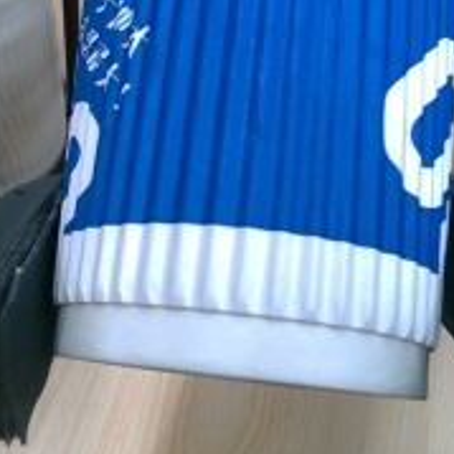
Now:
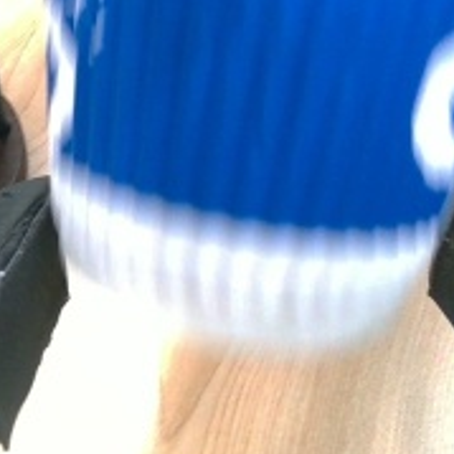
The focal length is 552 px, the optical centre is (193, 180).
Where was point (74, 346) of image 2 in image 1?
hidden
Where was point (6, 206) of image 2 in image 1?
on the gripper
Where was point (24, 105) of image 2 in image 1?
hidden
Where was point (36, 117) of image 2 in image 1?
hidden
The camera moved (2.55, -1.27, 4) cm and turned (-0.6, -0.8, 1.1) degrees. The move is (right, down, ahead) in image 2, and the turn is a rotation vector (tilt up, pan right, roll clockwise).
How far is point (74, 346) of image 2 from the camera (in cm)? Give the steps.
In image 1: hidden, so can't triangulate
Estimated depth ≈ 18.6 cm
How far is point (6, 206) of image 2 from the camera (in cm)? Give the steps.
In image 1: it moves with the camera, so can't triangulate
Estimated depth ≈ 8.9 cm
